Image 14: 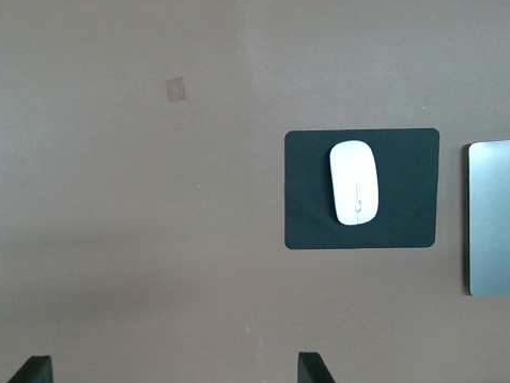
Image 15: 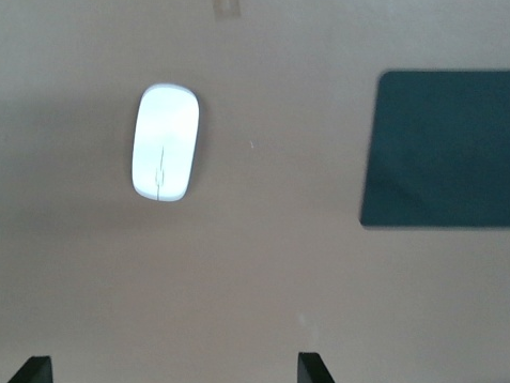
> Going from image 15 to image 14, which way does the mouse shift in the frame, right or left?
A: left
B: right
B
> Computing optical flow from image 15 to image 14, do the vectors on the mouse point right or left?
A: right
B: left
A
